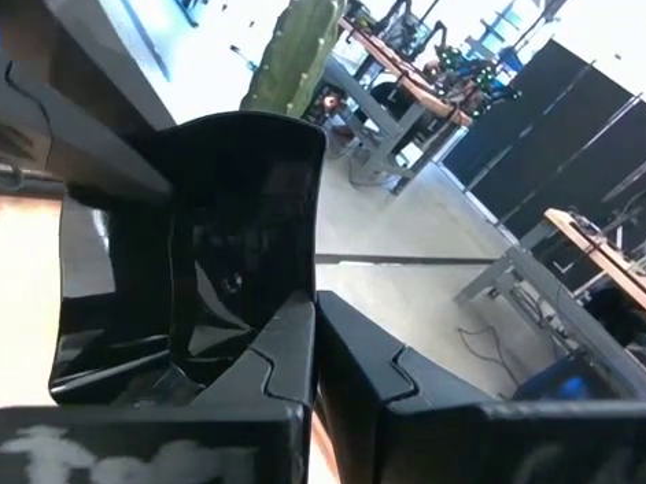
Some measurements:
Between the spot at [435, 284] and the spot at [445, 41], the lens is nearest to the spot at [435, 284].
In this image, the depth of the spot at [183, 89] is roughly 2.89 m.
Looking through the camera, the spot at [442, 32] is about 3.77 m away.
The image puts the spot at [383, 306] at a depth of 2.51 m.
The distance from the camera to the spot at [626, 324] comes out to 3.26 m.
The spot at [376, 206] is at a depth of 3.49 m.
